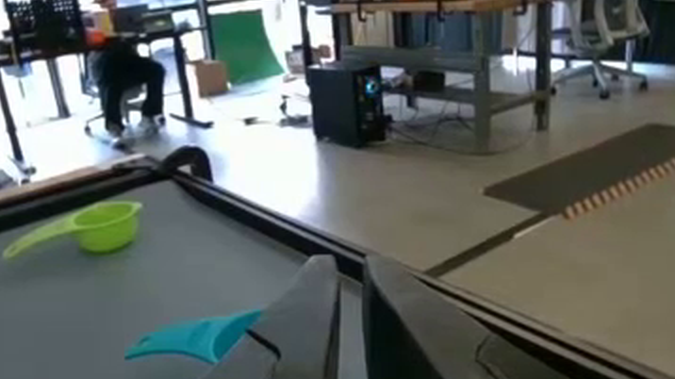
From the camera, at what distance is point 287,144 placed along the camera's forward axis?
3917 mm

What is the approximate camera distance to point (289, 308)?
0.08m

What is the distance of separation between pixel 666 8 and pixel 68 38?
4.23 metres

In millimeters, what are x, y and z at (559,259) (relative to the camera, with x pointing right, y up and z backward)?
(788, -250, -2236)

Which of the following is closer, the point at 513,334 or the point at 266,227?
the point at 513,334

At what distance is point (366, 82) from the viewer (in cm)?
378.0

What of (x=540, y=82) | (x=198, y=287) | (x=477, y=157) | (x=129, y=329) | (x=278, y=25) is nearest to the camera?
(x=129, y=329)

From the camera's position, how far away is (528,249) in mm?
2318

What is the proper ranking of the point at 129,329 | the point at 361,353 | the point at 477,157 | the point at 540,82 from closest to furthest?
the point at 361,353 → the point at 129,329 → the point at 477,157 → the point at 540,82

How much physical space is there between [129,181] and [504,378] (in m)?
0.77

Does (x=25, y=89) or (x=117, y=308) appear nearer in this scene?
(x=117, y=308)

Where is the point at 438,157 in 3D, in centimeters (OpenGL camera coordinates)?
(54.7, 17.6, -340.5)

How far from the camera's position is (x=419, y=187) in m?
3.01

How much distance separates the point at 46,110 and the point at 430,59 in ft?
9.62

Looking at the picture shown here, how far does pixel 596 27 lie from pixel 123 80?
3484mm

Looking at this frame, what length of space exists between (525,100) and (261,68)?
259.4cm

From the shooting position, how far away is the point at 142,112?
4727 mm

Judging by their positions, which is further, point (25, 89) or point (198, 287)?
point (25, 89)

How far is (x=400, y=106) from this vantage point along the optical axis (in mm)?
4447

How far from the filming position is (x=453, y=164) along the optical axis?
10.674ft

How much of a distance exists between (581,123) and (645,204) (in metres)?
1.22

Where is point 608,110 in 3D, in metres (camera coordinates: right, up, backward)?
(1.700, 0.500, -3.959)

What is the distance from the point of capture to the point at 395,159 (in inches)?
135.52
